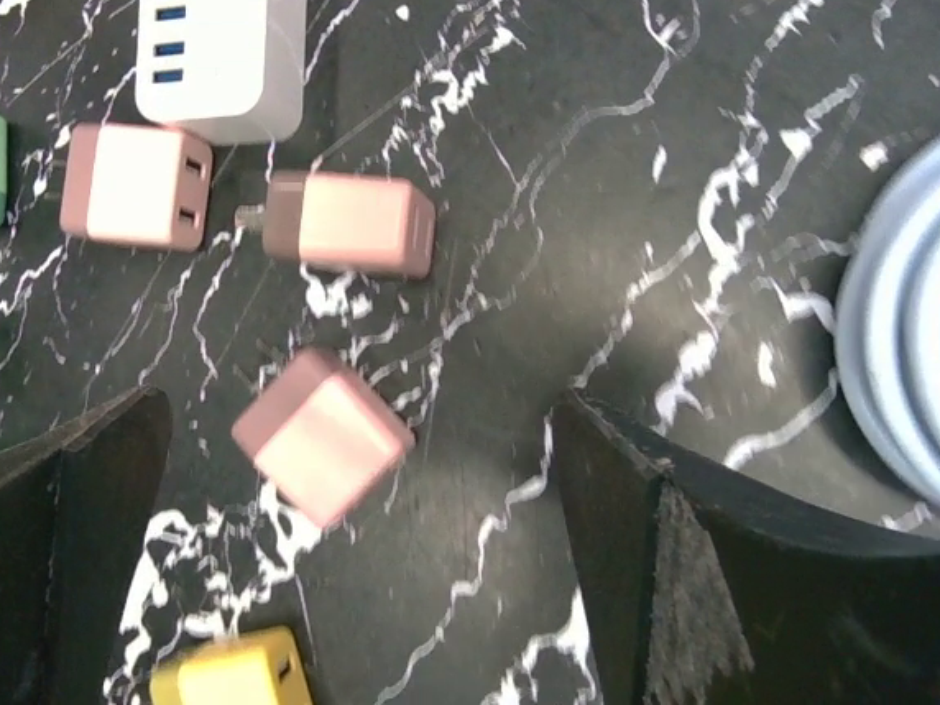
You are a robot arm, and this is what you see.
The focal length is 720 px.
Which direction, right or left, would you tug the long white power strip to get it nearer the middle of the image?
right
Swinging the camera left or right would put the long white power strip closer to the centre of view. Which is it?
left
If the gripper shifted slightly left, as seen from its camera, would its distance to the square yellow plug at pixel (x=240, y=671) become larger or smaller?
smaller
